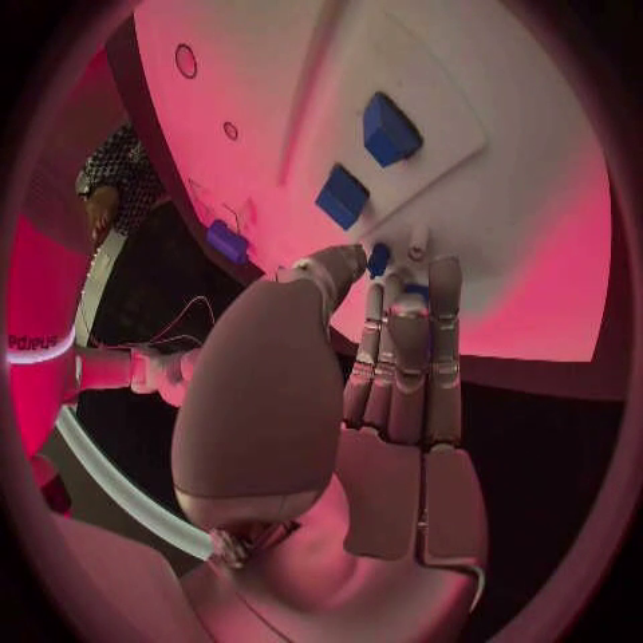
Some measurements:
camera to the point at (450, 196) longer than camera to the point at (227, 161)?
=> nope
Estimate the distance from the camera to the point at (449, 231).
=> approx. 0.080 m
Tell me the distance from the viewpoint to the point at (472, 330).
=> approx. 0.128 m
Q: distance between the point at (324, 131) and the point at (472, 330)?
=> approx. 0.164 m
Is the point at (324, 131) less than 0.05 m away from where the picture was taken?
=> nope
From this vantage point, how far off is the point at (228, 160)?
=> approx. 0.108 m
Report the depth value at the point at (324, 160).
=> approx. 0.081 m
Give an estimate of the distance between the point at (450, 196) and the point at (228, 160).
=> approx. 0.151 m
